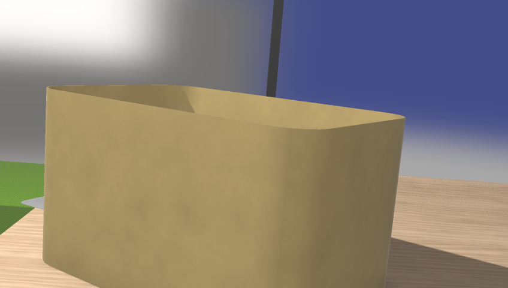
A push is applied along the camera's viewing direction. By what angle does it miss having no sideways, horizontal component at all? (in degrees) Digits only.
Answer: 81
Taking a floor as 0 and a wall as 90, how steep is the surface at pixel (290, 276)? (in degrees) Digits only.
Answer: 90
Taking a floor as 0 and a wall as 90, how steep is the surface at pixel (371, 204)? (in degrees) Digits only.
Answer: 90
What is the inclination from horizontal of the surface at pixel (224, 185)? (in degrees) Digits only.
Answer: 90
